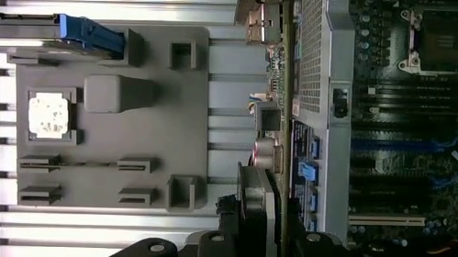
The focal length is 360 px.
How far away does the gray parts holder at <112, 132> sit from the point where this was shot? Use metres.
0.414 m
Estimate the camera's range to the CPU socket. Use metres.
0.393 m
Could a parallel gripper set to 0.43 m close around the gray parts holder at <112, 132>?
yes
